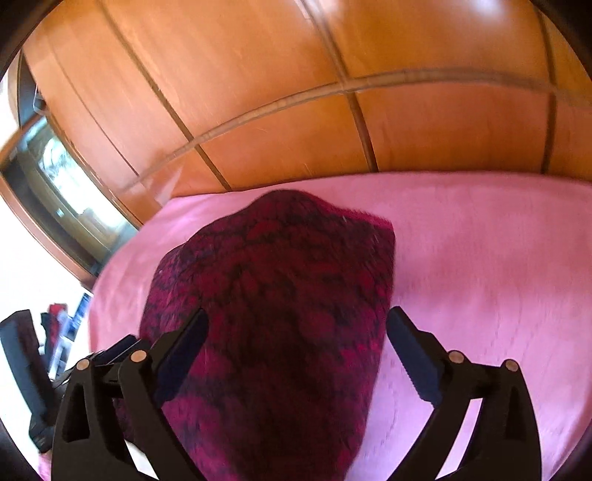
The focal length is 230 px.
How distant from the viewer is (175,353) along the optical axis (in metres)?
0.08

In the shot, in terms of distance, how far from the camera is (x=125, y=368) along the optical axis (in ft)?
0.18

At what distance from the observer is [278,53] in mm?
237

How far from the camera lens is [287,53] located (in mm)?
235

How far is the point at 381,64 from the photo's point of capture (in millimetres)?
216

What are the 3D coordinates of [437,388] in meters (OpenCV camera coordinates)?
(0.050, 0.048, 0.055)

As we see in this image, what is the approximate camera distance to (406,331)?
0.283 feet

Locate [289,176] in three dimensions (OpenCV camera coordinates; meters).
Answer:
(-0.006, -0.144, 0.450)

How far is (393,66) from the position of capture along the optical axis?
8.31 inches

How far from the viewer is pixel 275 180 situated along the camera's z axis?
0.47 m

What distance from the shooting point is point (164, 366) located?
0.07 meters
